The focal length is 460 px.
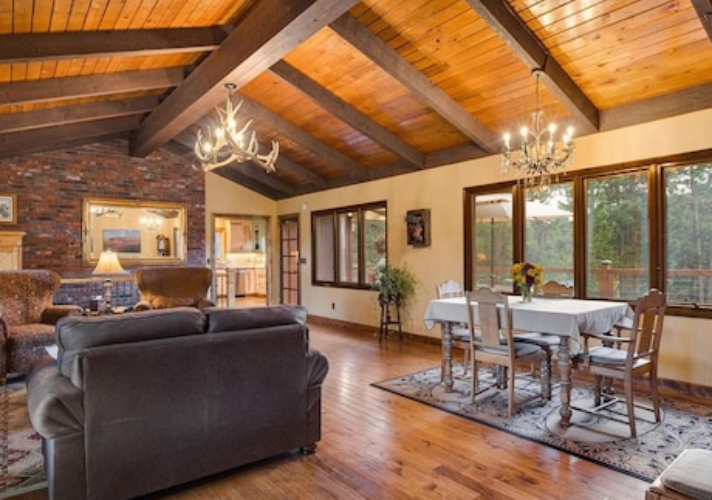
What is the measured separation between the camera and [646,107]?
4316 mm

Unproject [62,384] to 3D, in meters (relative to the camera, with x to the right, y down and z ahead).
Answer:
(-1.31, 0.60, 2.04)

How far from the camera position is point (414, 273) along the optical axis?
6686 millimetres

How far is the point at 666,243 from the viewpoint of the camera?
13.8ft

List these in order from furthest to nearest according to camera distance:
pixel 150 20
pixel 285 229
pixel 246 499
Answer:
pixel 285 229 > pixel 150 20 > pixel 246 499

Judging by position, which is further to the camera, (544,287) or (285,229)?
(285,229)

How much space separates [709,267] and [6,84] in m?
6.59

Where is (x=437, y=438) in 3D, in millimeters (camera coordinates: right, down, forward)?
(537, 1254, 3007)

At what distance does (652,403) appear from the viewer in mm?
3492

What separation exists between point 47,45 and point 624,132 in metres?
5.02

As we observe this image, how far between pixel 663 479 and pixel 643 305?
1691mm

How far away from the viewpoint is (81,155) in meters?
7.26

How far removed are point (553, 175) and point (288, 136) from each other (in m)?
3.56

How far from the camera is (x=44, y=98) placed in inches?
180

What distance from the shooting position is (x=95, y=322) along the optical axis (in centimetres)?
214

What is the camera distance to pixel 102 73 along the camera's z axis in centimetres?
477

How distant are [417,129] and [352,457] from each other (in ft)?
14.2

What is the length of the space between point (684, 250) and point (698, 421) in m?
1.55

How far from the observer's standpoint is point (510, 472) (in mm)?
2520

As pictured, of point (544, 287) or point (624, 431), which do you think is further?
point (544, 287)

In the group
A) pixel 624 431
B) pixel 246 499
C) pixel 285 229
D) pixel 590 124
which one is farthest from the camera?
pixel 285 229

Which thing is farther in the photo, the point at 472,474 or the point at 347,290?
the point at 347,290

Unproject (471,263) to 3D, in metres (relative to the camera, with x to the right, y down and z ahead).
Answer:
(1.46, 0.19, 5.88)
